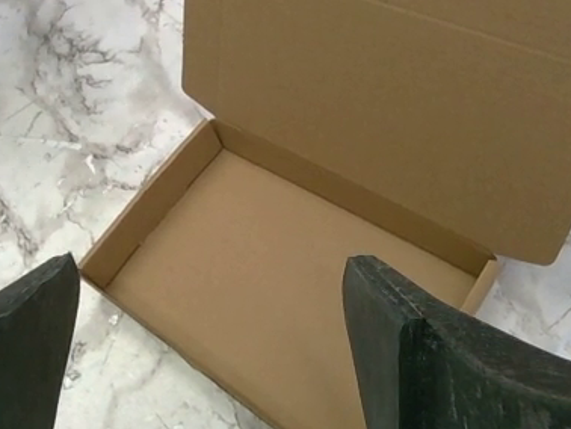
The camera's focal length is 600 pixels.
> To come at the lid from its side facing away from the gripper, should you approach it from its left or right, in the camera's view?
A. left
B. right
B. right
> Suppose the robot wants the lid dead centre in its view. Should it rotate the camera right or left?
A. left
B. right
B. right
